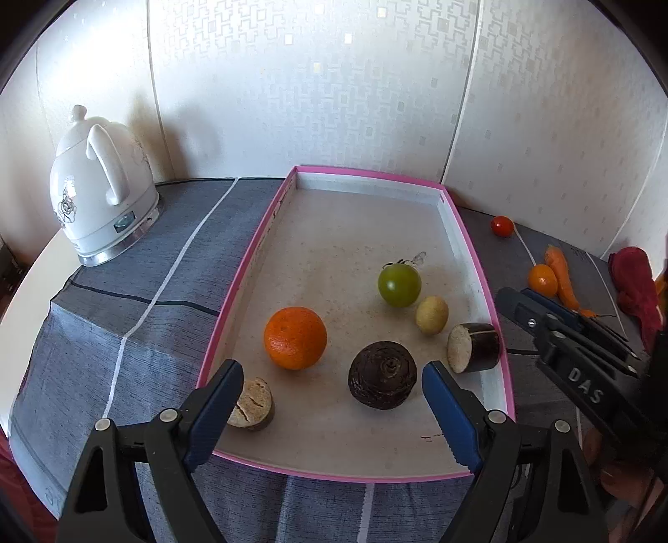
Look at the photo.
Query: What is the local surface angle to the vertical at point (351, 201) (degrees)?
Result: 89°.
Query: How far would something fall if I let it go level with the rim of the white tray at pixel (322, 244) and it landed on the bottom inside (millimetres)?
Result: 25 millimetres.
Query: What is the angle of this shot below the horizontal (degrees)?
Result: 48°.
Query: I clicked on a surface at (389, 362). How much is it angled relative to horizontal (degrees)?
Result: 2°.
